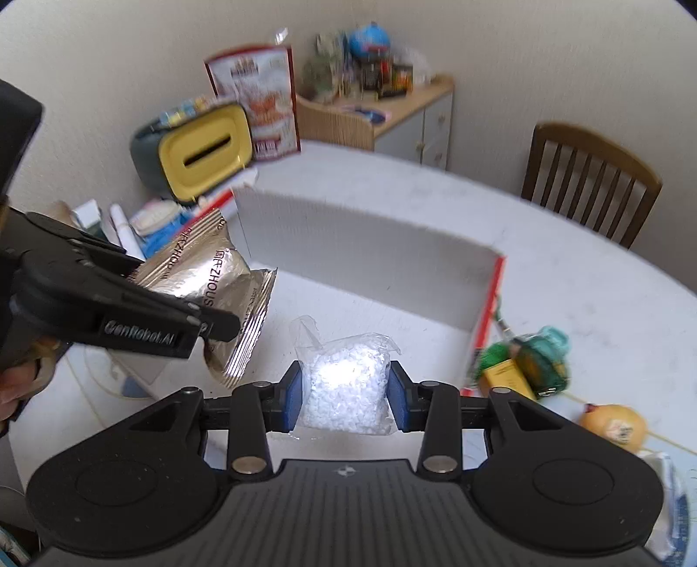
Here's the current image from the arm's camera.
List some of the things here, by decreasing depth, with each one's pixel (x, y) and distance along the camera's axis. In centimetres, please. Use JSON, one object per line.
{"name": "blue ball", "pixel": [371, 35], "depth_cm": 81.6}
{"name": "wooden cabinet", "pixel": [417, 129], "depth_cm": 76.6}
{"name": "red and white bag", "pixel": [259, 78], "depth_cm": 47.4}
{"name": "yellow and green container", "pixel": [181, 159], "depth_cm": 44.1}
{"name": "white storage box", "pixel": [430, 291], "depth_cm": 30.1}
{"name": "yellow box", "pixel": [506, 374], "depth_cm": 24.8}

